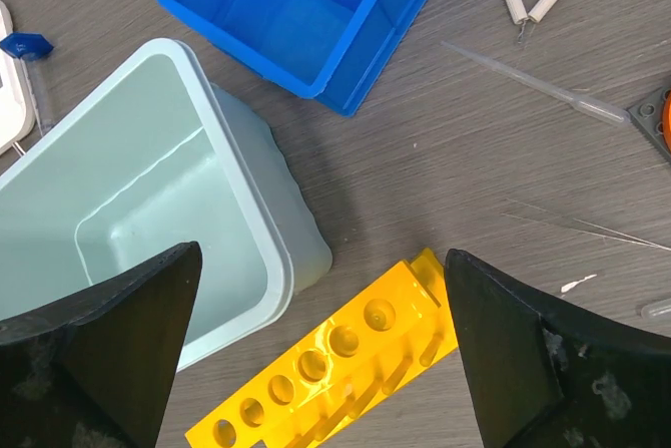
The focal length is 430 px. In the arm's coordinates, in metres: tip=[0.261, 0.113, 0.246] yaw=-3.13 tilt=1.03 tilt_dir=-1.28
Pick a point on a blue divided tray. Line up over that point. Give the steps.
Blue divided tray: pixel (308, 22)
Spot straight below the gripper: (443, 251)
Gap right in the picture ≈ -0.119 m
Gap up in the picture ≈ 0.218 m
Picture right, in the arm's axes = (cos(yaw), sin(yaw)) = (cos(-3.13), sin(-3.13)) = (-1.000, -0.012)
Picture up, in the arm's axes = (-sin(yaw), cos(yaw)) = (0.012, -1.000)
Move = gap right × picture right + gap up × picture up = -0.119 × (-1.000, -0.012) + 0.218 × (0.012, -1.000) = (0.122, -0.217) m
Goal = tip + move = (0.261, 0.113) + (0.122, -0.217) = (0.383, -0.104) m
Length of the move = √(0.122² + (-0.217)²) = 0.249 m
Lined up before moving (within 0.02 m)? 0.249 ≥ 0.02, so no
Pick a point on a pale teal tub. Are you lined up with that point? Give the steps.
Pale teal tub: pixel (155, 171)
Spot straight below the gripper: (443, 251)
Gap right in the picture ≈ -0.277 m
Gap up in the picture ≈ 0.078 m
Picture right, in the arm's axes = (cos(yaw), sin(yaw)) = (cos(-3.13), sin(-3.13)) = (-1.000, -0.012)
Picture up, in the arm's axes = (-sin(yaw), cos(yaw)) = (0.012, -1.000)
Move = gap right × picture right + gap up × picture up = -0.277 × (-1.000, -0.012) + 0.078 × (0.012, -1.000) = (0.278, -0.075) m
Goal = tip + move = (0.261, 0.113) + (0.278, -0.075) = (0.539, 0.038) m
Length of the move = √(0.278² + (-0.075)²) = 0.288 m
Lined up (within 0.02 m)? 0.288 ≥ 0.02, so no
